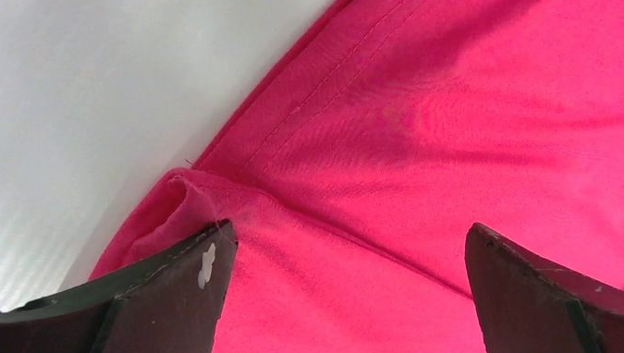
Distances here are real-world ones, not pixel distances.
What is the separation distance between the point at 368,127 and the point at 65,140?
0.337 ft

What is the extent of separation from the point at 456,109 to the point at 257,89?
0.089 meters

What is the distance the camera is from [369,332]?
0.210 metres

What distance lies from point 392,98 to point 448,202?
0.068m

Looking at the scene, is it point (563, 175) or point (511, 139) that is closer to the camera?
point (511, 139)

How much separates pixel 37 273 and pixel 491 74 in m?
0.190

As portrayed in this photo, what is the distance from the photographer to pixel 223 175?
146 millimetres

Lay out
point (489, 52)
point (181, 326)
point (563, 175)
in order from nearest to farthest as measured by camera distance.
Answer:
point (181, 326) < point (489, 52) < point (563, 175)

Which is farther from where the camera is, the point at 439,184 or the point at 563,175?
the point at 563,175

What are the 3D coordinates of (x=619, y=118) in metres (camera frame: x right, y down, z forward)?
(0.184, -0.035, 0.223)

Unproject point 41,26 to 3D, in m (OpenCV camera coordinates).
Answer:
(-0.071, -0.039, 0.110)

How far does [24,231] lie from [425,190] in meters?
0.153

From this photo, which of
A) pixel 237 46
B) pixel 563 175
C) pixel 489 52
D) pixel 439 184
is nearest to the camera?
pixel 237 46

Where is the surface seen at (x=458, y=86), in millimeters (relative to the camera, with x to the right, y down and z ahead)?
(62, -38, 166)

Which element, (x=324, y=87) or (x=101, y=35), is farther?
(x=324, y=87)

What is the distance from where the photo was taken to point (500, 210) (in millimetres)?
213

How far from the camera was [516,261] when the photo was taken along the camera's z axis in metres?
0.099

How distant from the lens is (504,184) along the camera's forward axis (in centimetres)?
20.5

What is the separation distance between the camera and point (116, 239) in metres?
0.140

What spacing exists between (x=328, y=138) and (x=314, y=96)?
18mm

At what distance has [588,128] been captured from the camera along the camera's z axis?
21.4 cm

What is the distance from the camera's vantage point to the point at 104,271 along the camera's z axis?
0.142 meters

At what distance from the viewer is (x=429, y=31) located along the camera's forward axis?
6.04 inches
